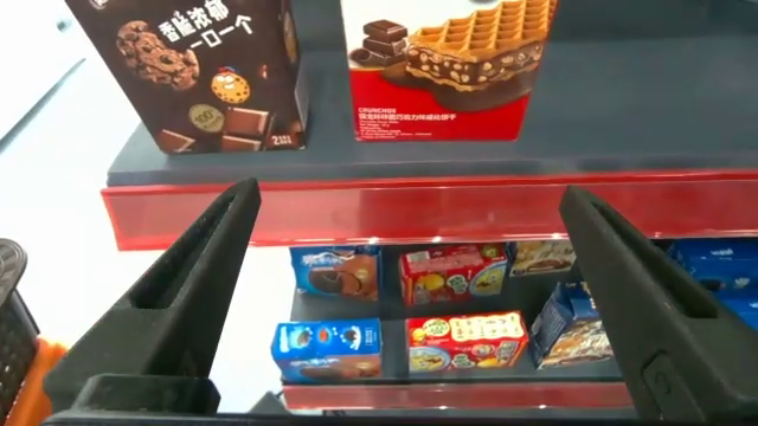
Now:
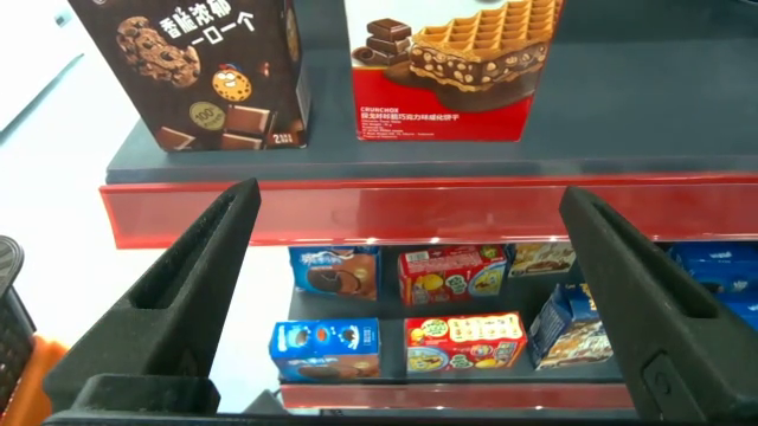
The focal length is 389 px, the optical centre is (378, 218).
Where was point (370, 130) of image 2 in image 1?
[368, 131]
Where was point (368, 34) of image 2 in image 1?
[365, 36]
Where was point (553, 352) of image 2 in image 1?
[555, 350]
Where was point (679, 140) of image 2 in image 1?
[676, 137]
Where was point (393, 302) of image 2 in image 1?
[395, 302]
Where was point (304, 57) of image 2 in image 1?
[303, 59]
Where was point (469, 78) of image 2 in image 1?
[465, 78]
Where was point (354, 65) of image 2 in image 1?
[351, 66]
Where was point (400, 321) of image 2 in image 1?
[402, 321]
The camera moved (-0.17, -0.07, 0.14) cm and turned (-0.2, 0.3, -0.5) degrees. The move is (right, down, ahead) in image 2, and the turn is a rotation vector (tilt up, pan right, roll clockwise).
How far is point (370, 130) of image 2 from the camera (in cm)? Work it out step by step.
Match in image 1: (368, 131)
Lens distortion: small
Corrected for the turn = (368, 131) rotated by (0.2, -0.3, 0.5) degrees = (367, 129)
Shift in x = 367 − 370 = -3 px, too small to triangulate
Depth by eye ≈ 21.0 cm
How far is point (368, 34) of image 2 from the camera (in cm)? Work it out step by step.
Match in image 1: (365, 36)
Lens distortion: small
Corrected for the turn = (365, 36) rotated by (0.2, -0.3, 0.5) degrees = (365, 34)
Shift in x = 365 − 368 = -3 px, too small to triangulate
Depth by eye ≈ 16.9 cm
